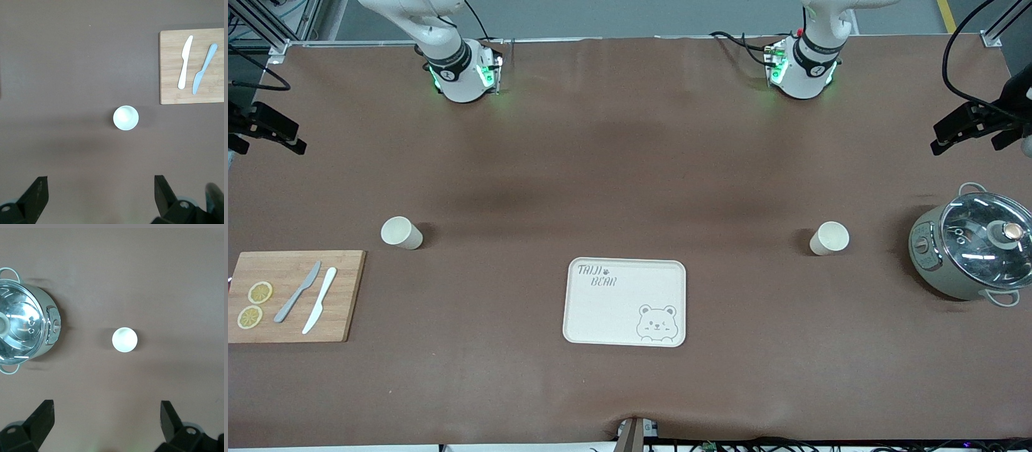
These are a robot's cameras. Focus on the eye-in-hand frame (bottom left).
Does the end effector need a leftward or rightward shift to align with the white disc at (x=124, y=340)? right
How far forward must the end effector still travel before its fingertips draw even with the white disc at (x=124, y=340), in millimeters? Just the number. 434
